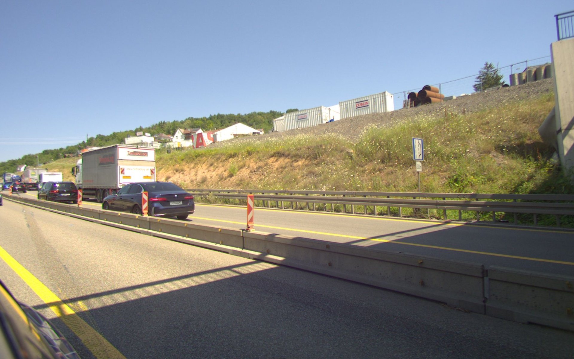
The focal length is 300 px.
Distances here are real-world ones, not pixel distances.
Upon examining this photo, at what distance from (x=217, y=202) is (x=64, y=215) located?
7.59 m

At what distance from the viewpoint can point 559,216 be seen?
10.1 m

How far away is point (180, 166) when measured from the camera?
119 ft

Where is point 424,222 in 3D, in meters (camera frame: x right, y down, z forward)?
(4.66, 1.42, 9.80)

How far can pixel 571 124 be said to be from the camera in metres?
12.3

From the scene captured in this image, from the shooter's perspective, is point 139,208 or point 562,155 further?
point 562,155

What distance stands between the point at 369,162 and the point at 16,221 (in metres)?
17.8

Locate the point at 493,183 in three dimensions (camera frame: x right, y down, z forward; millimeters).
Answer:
(9077, 224, 12829)

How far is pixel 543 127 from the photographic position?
13822mm

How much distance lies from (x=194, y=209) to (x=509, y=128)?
1563 centimetres

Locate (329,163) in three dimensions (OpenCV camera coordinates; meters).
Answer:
(2.90, -0.89, 18.58)

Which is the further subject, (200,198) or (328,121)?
(328,121)

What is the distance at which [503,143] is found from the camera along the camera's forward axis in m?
14.8

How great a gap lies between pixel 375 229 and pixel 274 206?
26.2 ft

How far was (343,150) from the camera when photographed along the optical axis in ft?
69.2

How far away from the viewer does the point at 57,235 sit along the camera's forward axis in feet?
28.7

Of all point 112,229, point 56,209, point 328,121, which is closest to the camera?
point 112,229

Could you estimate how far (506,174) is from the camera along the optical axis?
512 inches

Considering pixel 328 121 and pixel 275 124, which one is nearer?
pixel 328 121

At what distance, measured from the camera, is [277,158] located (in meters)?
24.6

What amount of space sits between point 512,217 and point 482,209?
2.37 metres

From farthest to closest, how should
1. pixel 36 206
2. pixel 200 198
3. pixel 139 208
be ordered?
1. pixel 36 206
2. pixel 200 198
3. pixel 139 208

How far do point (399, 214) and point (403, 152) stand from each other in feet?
20.8
